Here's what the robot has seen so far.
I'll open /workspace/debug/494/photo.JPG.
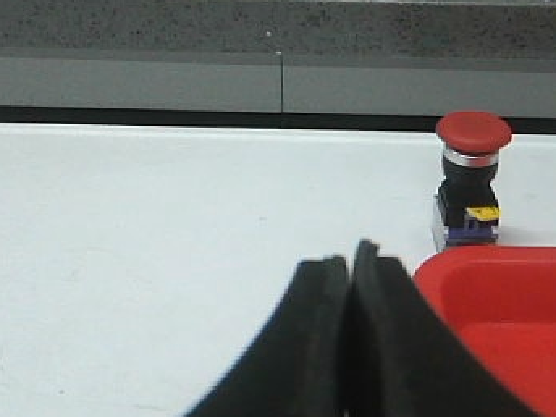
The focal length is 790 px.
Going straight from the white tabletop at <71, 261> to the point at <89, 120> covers 17.4 cm.
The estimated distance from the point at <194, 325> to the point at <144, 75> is 23.4 cm.
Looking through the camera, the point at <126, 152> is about 54.4 cm away.
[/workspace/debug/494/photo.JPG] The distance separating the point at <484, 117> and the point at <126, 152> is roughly 25.0 cm.
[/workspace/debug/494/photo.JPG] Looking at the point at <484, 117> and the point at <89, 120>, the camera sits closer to the point at <484, 117>.
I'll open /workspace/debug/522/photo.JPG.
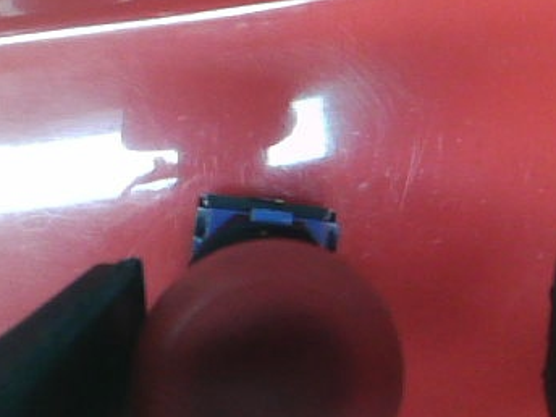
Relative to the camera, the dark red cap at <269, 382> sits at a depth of 11.2 cm.
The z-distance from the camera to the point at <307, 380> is 11.3 cm.
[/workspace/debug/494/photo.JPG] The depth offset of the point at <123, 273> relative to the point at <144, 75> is -13.5 cm.
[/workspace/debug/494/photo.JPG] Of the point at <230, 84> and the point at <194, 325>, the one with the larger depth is the point at <230, 84>.
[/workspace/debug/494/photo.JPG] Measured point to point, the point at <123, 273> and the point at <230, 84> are 18.6 cm apart.
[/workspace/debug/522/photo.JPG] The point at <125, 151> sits 18.4 cm from the camera.
